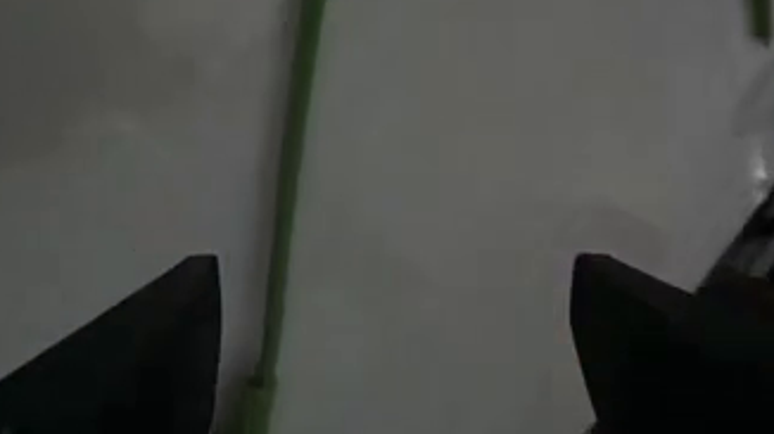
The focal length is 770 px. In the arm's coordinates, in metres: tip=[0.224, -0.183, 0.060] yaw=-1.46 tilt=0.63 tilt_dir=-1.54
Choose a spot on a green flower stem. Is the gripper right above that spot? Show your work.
Green flower stem: at (307, 74)
Where the gripper would land: (194, 146)
Error right in the image ≈ 0.026 m
Error up in the image ≈ 0.012 m
Image right, in the arm's axes = (cos(yaw), sin(yaw)) = (cos(-1.46), sin(-1.46)) = (0.111, -0.994)
Image up, in the arm's axes = (-sin(yaw), cos(yaw)) = (0.994, 0.111)
Move = error right · image right + error up · image up = 0.026 · (0.111, -0.994) + 0.012 · (0.994, 0.111) = (0.015, -0.025) m
Goal = tip + move = (0.224, -0.183) + (0.015, -0.025) = (0.239, -0.208) m
Distance to move = √(0.015² + (-0.025)²) = 0.029 m
Lined up (within 0.02 m)? 0.029 ≥ 0.02, so no
